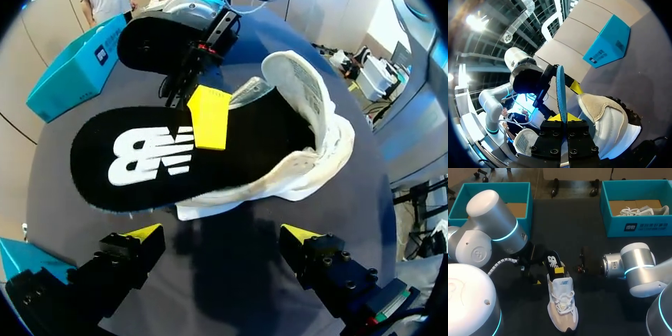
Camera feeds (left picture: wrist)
What is the direct line distance between pixel (x=104, y=95) and the insole at (x=132, y=162)?
=> 38.2 cm or so.
Measure pixel (x=340, y=87) to pixel (x=181, y=163), straight line.
=> roughly 42.9 cm
Between pixel (x=117, y=85) and pixel (x=204, y=82), how far is it?
=> Roughly 35.7 cm.
What's the distance from my viewpoint to pixel (x=204, y=82)?
=> It's roughly 9.6 cm from the lens.
Between the insole at (x=132, y=162) and pixel (x=117, y=85), what's closest to the camera?
=> the insole at (x=132, y=162)
What's the camera depth reading for pixel (x=340, y=87)?
=> I'd say 29.5 cm.
